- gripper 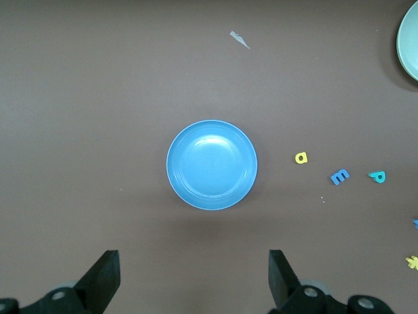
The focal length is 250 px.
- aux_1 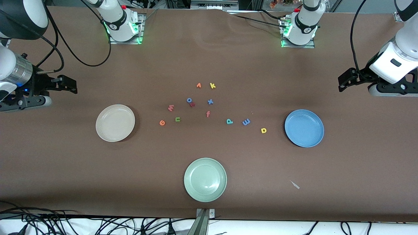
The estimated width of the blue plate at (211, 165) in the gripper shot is 7.8 in.
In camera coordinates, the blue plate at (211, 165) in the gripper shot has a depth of 22.4 in.
